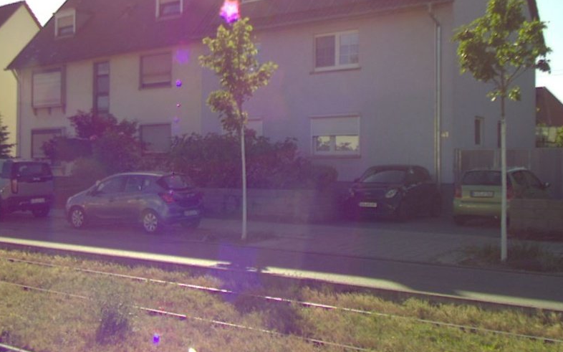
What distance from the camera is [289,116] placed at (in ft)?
85.9

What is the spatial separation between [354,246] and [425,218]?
703cm

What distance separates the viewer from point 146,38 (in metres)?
29.6

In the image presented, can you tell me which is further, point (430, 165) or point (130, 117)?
point (130, 117)

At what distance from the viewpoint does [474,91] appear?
2466 centimetres

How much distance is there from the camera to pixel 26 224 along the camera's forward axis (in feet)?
63.4

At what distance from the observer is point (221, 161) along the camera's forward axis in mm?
22156

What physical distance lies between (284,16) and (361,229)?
10769mm

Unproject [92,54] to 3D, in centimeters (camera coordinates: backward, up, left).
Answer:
(-3104, 532, 847)

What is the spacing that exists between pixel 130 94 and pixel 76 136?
341cm

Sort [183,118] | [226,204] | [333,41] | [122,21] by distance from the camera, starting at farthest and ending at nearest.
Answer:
1. [122,21]
2. [183,118]
3. [333,41]
4. [226,204]

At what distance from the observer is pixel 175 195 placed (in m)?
16.9

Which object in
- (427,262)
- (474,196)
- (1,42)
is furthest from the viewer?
(1,42)

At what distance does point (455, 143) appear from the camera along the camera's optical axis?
76.2 feet

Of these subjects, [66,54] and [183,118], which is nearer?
[183,118]

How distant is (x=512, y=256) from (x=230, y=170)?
10.9m

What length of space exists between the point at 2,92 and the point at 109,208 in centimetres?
2734

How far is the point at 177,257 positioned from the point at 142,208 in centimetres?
552

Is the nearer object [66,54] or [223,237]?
[223,237]

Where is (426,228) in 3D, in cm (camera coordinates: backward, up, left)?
(-1801, -120, -340)

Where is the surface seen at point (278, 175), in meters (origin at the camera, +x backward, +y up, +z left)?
(-22.32, 0.03, 0.12)

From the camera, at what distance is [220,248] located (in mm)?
14302

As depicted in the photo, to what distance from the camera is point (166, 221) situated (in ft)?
54.9
